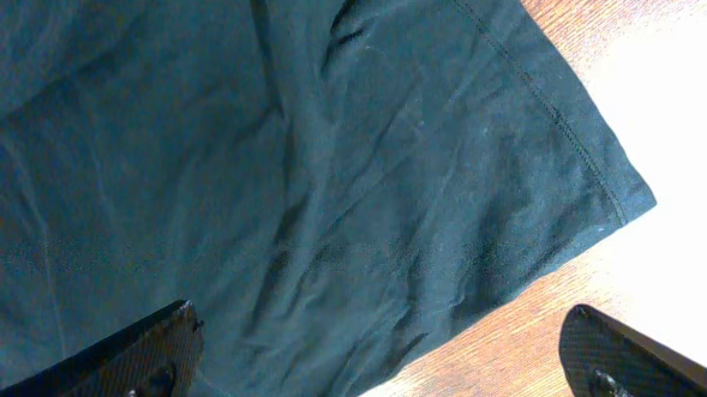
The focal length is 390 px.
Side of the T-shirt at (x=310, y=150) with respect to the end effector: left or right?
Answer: left
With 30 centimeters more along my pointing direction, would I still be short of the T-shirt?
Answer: no
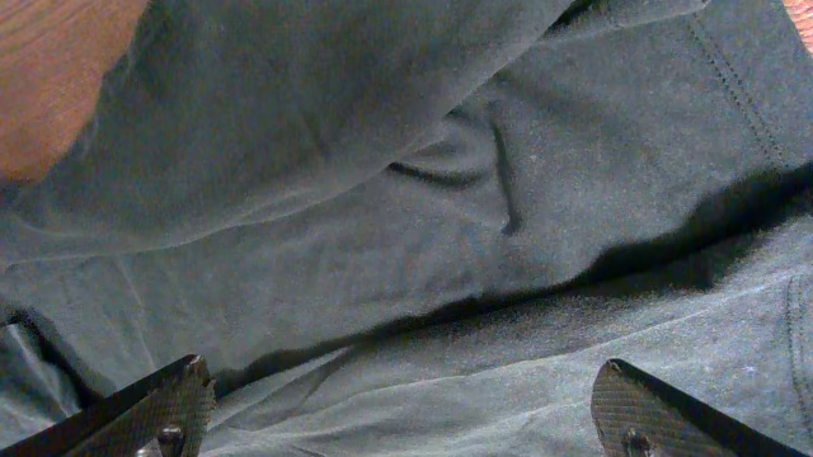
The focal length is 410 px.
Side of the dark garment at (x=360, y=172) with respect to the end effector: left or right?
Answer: left
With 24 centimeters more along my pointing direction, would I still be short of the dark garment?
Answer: no
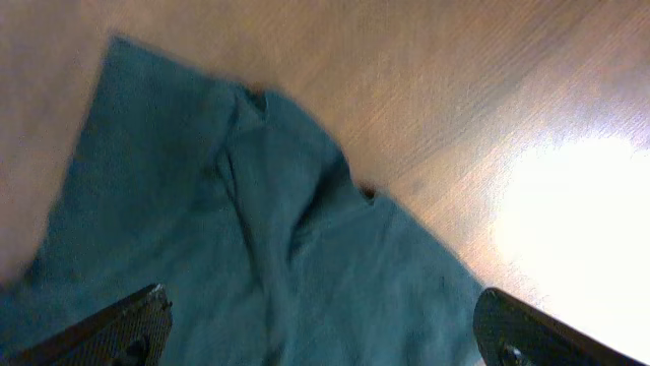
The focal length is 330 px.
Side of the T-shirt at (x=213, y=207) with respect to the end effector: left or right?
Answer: left
